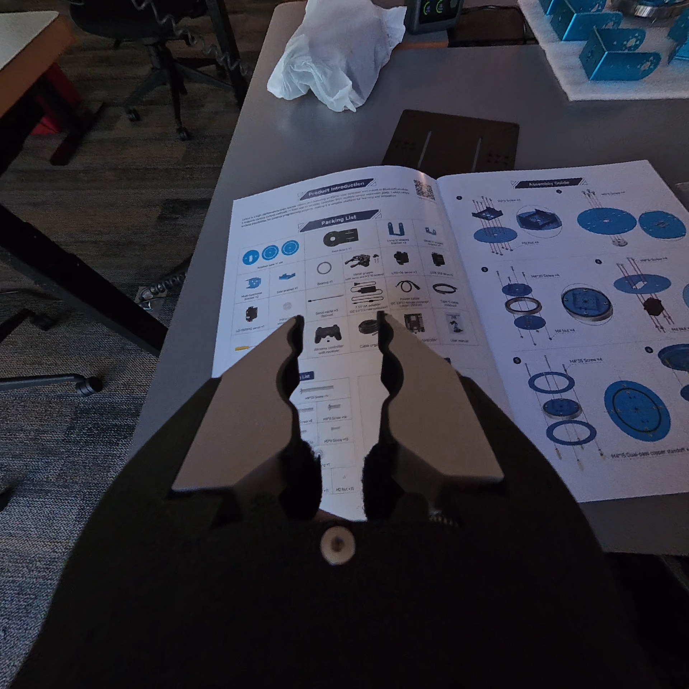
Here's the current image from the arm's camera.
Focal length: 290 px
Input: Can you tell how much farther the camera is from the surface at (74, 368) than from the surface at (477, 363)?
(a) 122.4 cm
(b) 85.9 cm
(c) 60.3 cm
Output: b
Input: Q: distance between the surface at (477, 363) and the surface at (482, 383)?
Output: 1.4 cm
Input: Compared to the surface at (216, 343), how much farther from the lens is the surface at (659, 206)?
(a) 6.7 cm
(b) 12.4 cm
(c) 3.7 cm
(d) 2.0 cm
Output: c
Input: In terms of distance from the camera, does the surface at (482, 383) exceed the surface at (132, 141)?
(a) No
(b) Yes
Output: a
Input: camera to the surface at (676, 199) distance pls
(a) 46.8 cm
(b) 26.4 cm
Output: b
